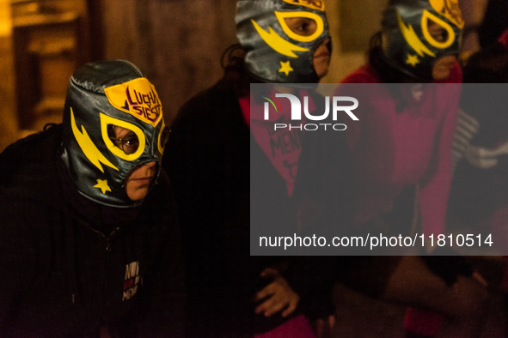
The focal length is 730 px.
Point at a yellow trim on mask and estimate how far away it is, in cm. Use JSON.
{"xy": [88, 146], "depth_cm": 118.7}
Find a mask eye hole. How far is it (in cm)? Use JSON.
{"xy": [301, 25], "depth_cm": 143.1}
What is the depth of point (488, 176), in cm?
166.1
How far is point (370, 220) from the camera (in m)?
1.59
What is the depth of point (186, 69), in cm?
190.2
